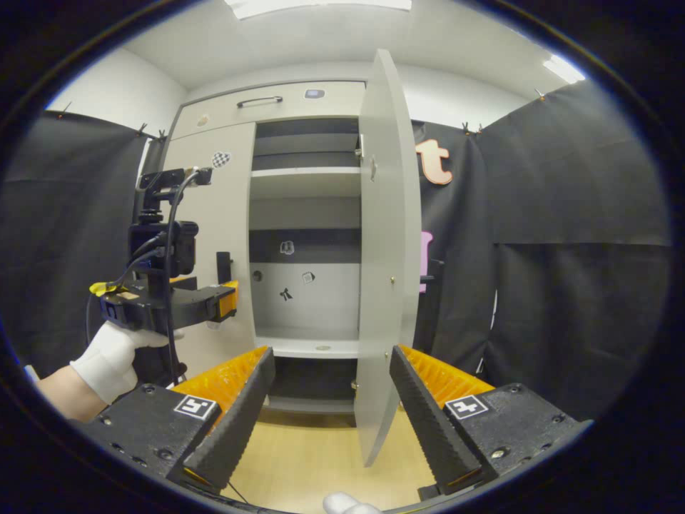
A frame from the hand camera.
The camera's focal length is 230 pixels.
camera depth of the cabinet at (270, 115):
42cm
point (446, 224) depth value:
98cm
point (373, 113) distance to camera:
26cm
point (387, 123) z-depth:
20cm
farther of point (275, 191) and point (379, 102):
point (275, 191)
shallower of point (298, 110) and point (467, 143):
point (298, 110)
point (379, 102) to the cabinet at (270, 115) dist:
33cm
Euclidean distance point (373, 113) to point (446, 224):
84cm
